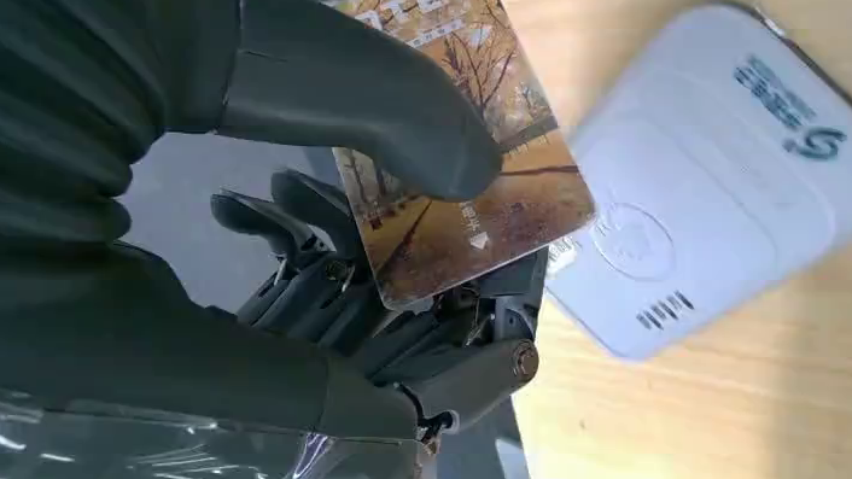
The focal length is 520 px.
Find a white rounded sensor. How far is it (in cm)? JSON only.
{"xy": [727, 169], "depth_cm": 17.2}
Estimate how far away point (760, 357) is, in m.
0.229
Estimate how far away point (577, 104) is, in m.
0.224
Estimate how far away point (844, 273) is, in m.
0.197
